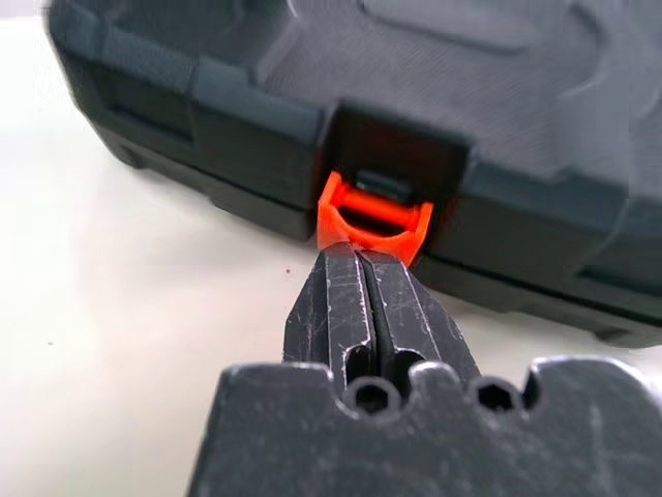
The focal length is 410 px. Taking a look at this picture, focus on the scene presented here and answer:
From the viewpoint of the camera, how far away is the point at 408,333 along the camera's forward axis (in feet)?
0.209

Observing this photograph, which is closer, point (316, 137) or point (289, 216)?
point (316, 137)

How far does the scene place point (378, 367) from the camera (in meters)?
0.064

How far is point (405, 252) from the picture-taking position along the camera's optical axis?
107 millimetres

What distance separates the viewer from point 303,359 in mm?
62

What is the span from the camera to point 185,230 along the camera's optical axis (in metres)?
0.145

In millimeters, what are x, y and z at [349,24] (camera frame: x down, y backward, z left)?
(-61, -114, -6)

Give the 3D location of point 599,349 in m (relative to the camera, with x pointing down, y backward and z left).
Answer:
(0.035, -0.133, -0.089)

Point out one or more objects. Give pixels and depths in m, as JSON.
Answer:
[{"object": "small orange latch", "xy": [372, 220], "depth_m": 0.109}]

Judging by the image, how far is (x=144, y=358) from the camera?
0.405ft

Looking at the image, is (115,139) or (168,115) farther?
(115,139)

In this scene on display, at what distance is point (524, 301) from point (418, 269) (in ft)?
0.106

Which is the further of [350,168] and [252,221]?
[252,221]

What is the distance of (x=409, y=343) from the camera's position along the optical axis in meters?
0.062

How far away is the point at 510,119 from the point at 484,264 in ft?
0.125

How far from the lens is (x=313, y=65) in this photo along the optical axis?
0.345ft

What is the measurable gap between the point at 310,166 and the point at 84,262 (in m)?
0.089

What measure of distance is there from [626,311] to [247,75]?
0.119 metres
